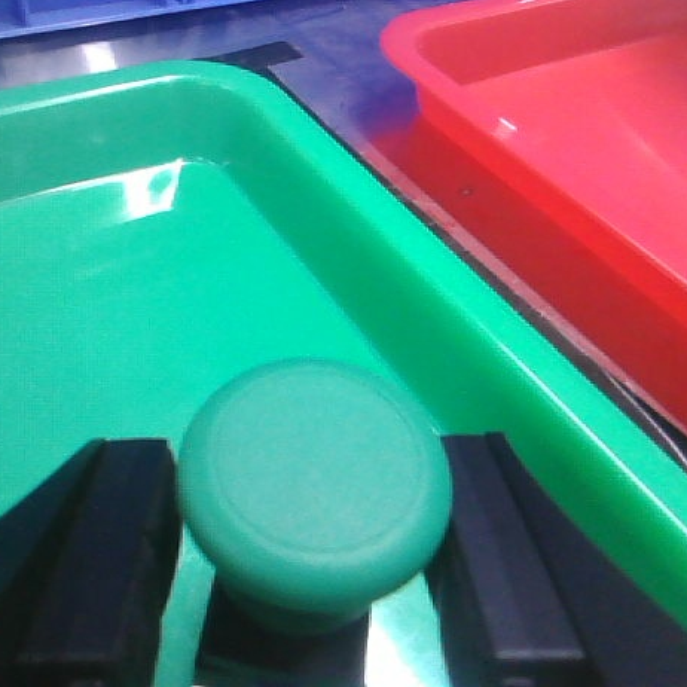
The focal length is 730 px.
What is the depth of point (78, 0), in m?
0.329
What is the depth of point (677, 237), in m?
0.276
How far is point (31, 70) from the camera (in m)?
0.318
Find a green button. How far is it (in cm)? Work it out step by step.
Position in the image: (317, 479)
Edges: (205, 552), (429, 418)
Size in pixels = sqrt((429 - 205)^2 + (552 - 418)^2) = 261 px
True size ≈ 3.7 cm
Distance = focal length * true size / size in pixels = 730 * 3.7 / 261 = 10.3 cm
